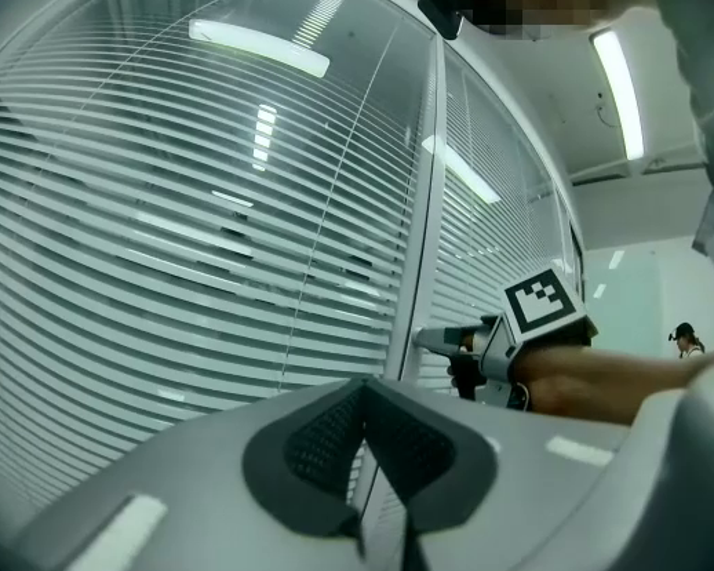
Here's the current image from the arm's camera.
- Please report the distance between the lens and the spot at (204, 315). In centimetres, please.
= 20.5
- Looking at this photo, is the spot at (200, 392) or the spot at (541, 315) farther from where the picture was taken?
= spot at (200, 392)
- Depth-wise, which is further back, the spot at (411, 367) or the spot at (416, 112)?
= spot at (416, 112)
